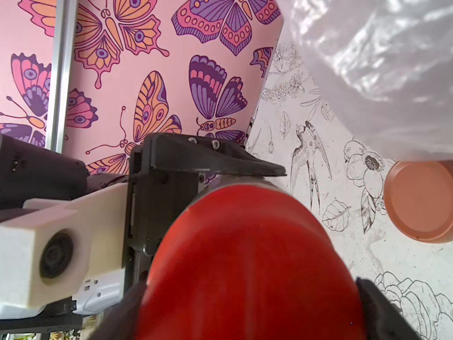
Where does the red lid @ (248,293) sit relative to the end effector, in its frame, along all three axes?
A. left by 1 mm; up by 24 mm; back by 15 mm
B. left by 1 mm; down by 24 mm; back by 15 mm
A. left by 1 mm; up by 24 mm; back by 15 mm
